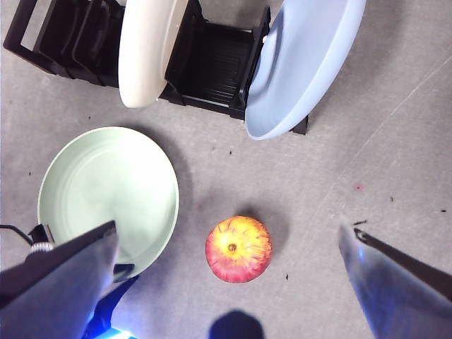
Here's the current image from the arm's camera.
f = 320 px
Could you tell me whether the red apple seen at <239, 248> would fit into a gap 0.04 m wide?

no

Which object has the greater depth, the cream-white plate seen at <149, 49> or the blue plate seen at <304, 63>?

Between the cream-white plate seen at <149, 49> and the blue plate seen at <304, 63>, the one lying at greater depth is the blue plate.

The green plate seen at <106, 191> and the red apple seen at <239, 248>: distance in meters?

Measured point to point, the green plate seen at <106, 191> and the red apple seen at <239, 248> are 0.212 m apart.

